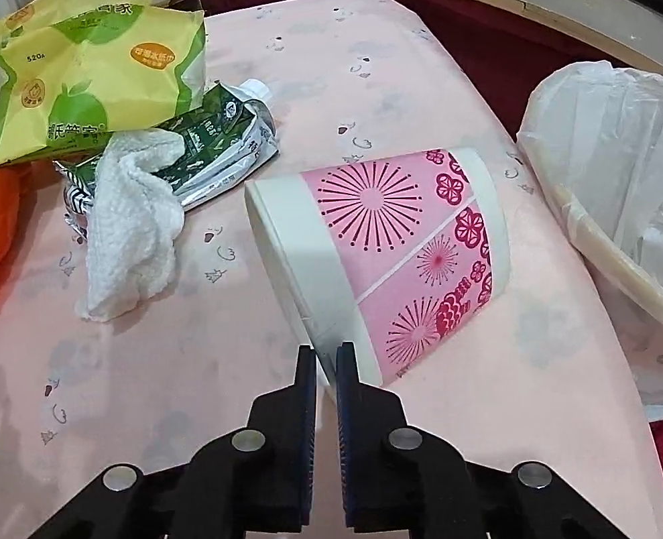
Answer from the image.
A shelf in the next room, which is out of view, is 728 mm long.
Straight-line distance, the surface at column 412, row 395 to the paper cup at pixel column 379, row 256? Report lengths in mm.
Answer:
59 mm
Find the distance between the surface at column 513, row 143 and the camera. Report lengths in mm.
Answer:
223 mm
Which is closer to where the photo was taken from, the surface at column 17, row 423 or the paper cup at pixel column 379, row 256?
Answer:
The paper cup at pixel column 379, row 256
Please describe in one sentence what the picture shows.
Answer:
A black two-fingered gripper is positioned at the rim of a pink and white patterned paper cup lying on its side, with a yellow-green packet, a green and silver pouch and a crumpled white cloth or tissue nearby.
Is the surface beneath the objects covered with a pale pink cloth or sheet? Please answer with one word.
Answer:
Yes
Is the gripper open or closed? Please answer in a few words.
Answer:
Almost fully closed
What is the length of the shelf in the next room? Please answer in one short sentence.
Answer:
The shelf is 728 mm long.
